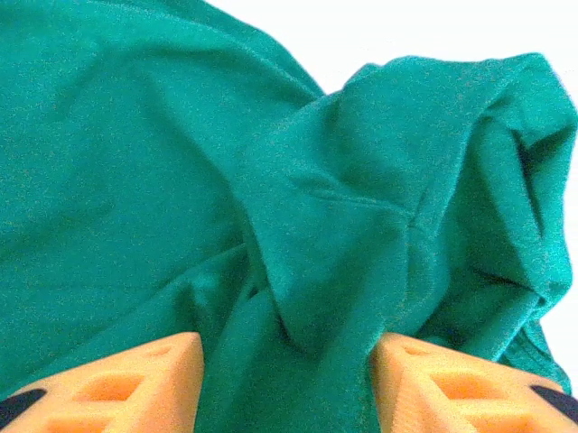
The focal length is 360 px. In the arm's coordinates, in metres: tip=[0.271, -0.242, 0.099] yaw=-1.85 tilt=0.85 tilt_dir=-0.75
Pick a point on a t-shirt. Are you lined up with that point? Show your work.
T-shirt: at (297, 271)
Spot straight below the gripper: (286, 351)
Offset right in the picture ≈ 0.003 m
Offset up in the picture ≈ 0.022 m
Picture right, in the arm's axes = (cos(yaw), sin(yaw)) = (cos(-1.85), sin(-1.85)) = (-0.276, -0.961)
Picture up, in the arm's axes = (-sin(yaw), cos(yaw)) = (0.961, -0.276)
Move = offset right × picture right + offset up × picture up = 0.003 × (-0.276, -0.961) + 0.022 × (0.961, -0.276) = (0.020, -0.009) m
Goal = tip + move = (0.271, -0.242) + (0.020, -0.009) = (0.291, -0.251) m
Length of the move = √(0.020² + (-0.009)²) = 0.022 m
Lined up (within 0.02 m)? 0.022 ≥ 0.02, so no
